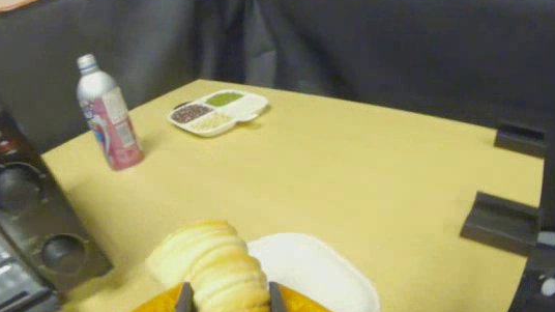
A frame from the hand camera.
> Depth to the white divided dish at 221,110, please. Report lengths in inches. A rough figure will do.
23 in
> Looking at this photo, what's the depth of the white plate at 326,277? Report lengths in inches. A rough figure will do.
10 in
> What distance separates the pink-labelled bottle at 109,116 from the camera? Report lengths in inches. A rough figure will do.
17 in
